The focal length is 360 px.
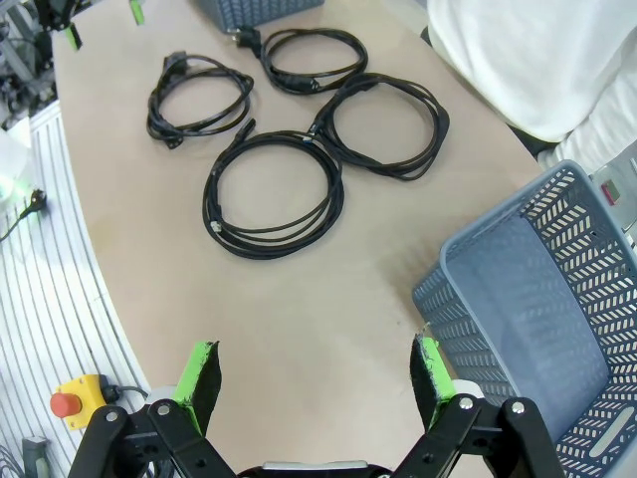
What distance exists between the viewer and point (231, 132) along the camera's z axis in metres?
0.455

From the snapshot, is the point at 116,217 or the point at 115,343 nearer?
the point at 116,217

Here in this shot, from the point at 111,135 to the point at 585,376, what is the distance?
2.444ft

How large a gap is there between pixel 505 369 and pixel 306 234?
0.258m

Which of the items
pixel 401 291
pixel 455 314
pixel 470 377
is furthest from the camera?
pixel 401 291

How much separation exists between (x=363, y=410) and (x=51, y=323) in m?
0.542

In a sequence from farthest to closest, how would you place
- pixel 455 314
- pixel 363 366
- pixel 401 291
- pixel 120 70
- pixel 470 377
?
pixel 120 70 > pixel 401 291 > pixel 363 366 > pixel 470 377 > pixel 455 314

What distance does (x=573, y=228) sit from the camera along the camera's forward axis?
354mm

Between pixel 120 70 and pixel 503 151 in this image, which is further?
pixel 120 70

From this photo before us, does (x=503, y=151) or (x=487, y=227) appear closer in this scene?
(x=487, y=227)

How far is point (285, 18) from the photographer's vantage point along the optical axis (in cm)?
53.6

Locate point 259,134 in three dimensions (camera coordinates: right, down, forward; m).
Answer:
(-0.077, -0.144, 0.444)

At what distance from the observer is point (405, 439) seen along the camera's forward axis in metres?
0.346

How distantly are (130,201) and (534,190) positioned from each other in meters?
0.478

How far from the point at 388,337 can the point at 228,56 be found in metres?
0.473

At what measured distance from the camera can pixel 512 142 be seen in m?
0.468

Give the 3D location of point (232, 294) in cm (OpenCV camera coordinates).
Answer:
(-9.6, 5.3, 39.0)

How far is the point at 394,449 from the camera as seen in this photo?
342 mm

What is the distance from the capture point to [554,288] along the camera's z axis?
15.65 inches

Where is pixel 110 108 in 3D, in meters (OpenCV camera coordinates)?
(-0.325, -0.217, 0.468)

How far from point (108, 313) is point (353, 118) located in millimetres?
485

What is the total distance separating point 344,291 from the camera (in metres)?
0.395

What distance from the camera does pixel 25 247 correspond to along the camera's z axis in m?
0.541
